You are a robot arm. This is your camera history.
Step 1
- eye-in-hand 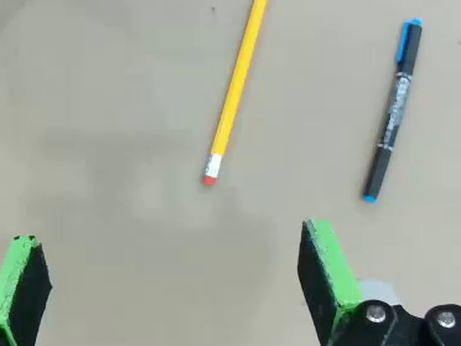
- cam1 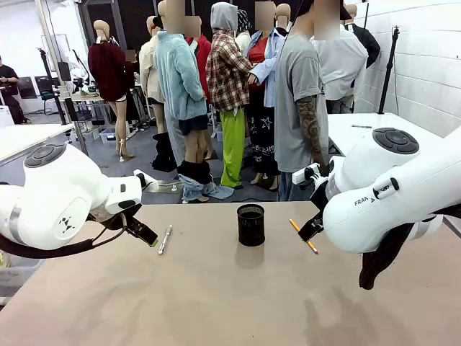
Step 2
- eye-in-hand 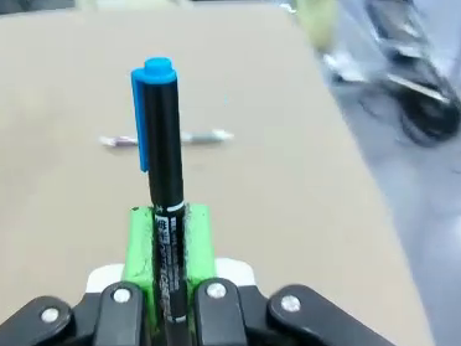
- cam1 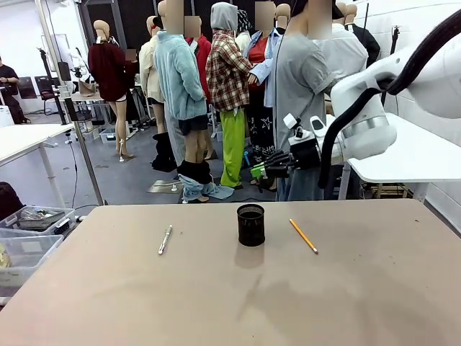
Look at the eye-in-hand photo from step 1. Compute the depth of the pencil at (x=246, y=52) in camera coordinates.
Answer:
The z-distance from the camera to the pencil at (x=246, y=52) is 0.256 m.
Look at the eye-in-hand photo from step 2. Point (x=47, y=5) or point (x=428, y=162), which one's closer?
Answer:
Of the two, point (x=428, y=162) and point (x=47, y=5), the one nearest the camera is point (x=428, y=162).
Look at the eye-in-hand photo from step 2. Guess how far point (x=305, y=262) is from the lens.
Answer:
Point (x=305, y=262) has a depth from the camera of 0.407 m.
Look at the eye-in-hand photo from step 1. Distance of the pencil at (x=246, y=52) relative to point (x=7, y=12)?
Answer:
The distance of point (x=7, y=12) from the pencil at (x=246, y=52) is about 0.141 m.
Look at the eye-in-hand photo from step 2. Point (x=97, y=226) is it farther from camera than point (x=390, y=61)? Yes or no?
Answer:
No.
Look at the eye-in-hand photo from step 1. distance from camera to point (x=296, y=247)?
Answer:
The depth of point (x=296, y=247) is 0.269 m.
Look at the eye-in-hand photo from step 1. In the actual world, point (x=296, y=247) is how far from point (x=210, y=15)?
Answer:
In the real scene, point (x=296, y=247) and point (x=210, y=15) are separated by 0.148 m, point to point.
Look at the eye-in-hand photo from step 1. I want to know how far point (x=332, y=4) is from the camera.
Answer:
Along the camera's viewing axis, point (x=332, y=4) is 0.277 m out.
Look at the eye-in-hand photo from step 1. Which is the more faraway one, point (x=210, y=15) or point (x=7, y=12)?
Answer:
Comparing point (x=210, y=15) with point (x=7, y=12), the object at greater depth is point (x=210, y=15).
